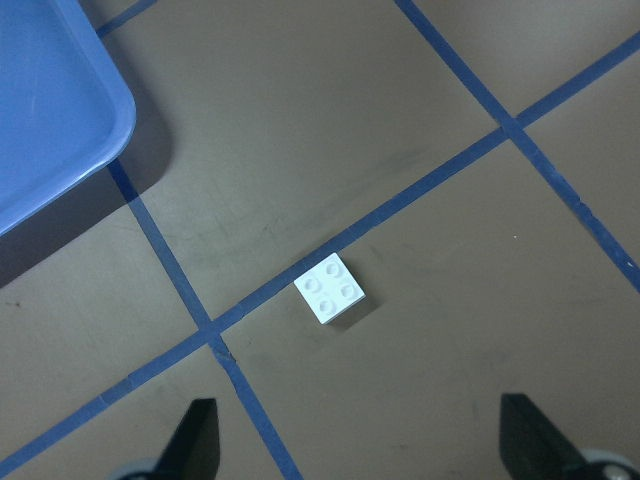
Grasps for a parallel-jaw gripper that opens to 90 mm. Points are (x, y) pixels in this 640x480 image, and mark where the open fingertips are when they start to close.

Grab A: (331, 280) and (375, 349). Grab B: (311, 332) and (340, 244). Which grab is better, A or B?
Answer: B

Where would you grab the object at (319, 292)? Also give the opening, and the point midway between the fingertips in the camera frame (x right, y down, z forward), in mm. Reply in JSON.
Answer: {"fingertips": [[296, 313], [366, 265]], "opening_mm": 53, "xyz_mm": [6, 31, 291]}

